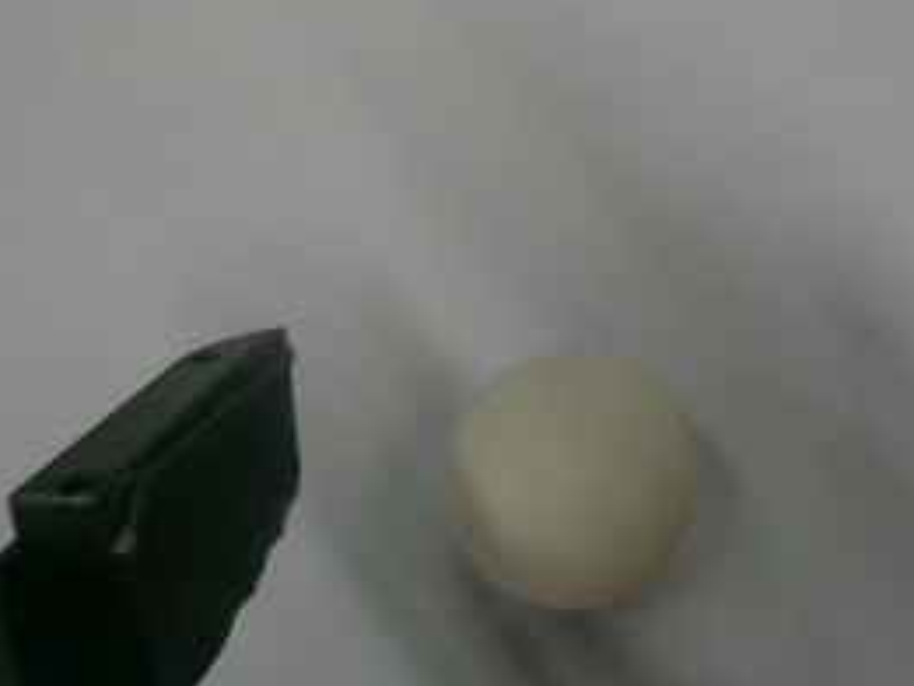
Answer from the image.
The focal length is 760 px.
Give your best guess for how wide the table tennis ball is. In millimetres, please. My estimate is 37 millimetres.
